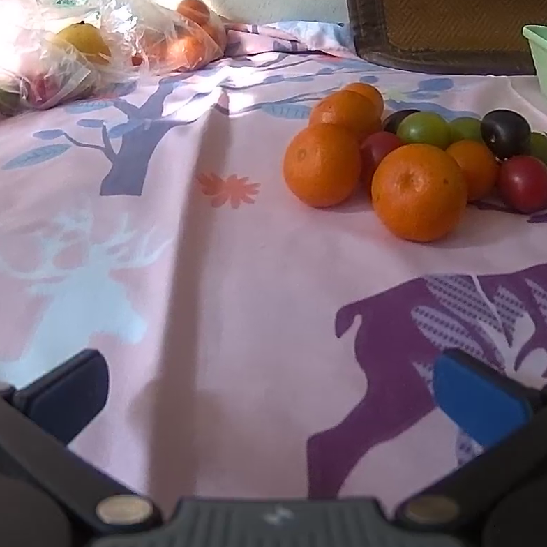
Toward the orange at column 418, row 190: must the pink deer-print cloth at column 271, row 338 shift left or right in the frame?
right

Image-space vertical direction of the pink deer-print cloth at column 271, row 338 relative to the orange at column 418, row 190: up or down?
down

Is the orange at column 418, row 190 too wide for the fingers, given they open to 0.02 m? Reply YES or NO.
YES

